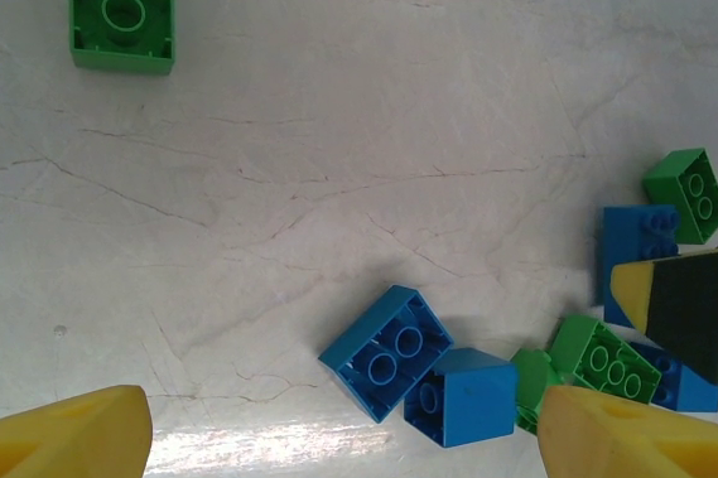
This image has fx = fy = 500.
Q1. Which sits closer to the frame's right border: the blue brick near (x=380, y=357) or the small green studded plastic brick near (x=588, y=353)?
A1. the small green studded plastic brick

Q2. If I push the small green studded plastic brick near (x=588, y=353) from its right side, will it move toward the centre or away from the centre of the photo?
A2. toward the centre

